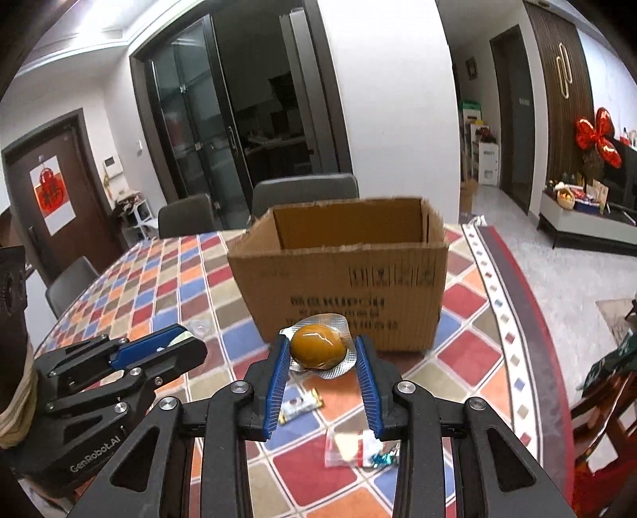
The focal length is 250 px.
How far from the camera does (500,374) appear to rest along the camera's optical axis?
222 millimetres

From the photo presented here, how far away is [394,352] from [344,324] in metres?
0.195

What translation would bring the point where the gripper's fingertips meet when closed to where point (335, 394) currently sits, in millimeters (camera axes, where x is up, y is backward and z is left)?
(-102, -131, -13)

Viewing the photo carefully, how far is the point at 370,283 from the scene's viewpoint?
229mm

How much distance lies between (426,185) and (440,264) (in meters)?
1.164

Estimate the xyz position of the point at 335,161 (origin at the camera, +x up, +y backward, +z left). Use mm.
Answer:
(664, -1337, -73)

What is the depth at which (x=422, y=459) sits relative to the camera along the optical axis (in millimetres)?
46

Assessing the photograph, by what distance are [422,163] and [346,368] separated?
127.0 centimetres

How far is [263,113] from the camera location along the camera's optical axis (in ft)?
9.751

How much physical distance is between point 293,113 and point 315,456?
370.5 cm

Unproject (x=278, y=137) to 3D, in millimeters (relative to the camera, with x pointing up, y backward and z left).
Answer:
(2012, -3164, 646)

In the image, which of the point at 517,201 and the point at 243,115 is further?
the point at 243,115

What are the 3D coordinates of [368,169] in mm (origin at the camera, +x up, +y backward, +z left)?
(558, -1209, -242)

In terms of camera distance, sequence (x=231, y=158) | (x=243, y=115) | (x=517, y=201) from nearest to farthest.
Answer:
(x=231, y=158) → (x=517, y=201) → (x=243, y=115)

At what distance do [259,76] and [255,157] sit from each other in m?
1.287

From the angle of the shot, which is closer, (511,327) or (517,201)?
(511,327)

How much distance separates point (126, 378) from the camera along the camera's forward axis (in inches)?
3.10

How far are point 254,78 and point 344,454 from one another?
3.934 meters

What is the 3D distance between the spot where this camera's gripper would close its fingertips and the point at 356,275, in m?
0.109

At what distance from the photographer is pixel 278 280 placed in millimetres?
253

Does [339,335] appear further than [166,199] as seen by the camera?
No

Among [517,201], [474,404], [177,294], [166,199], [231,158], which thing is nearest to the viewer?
[474,404]

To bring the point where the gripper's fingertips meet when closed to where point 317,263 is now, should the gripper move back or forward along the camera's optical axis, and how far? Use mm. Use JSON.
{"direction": "forward", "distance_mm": 100}

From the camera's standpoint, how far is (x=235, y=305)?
0.430 m

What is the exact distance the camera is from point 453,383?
0.235 m

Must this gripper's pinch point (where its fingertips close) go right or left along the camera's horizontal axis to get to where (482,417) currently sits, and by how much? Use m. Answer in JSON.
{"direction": "right", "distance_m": 0.051}

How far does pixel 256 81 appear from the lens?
2613 millimetres
